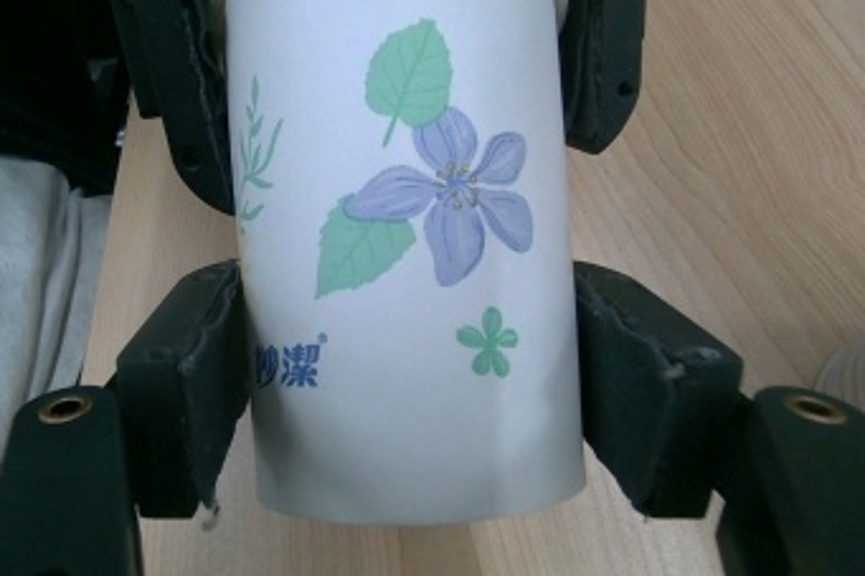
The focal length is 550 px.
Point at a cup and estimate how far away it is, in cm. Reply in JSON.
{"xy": [404, 282], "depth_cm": 6.8}
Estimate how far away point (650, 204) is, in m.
0.213
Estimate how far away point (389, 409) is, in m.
0.068
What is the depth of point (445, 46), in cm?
6.8
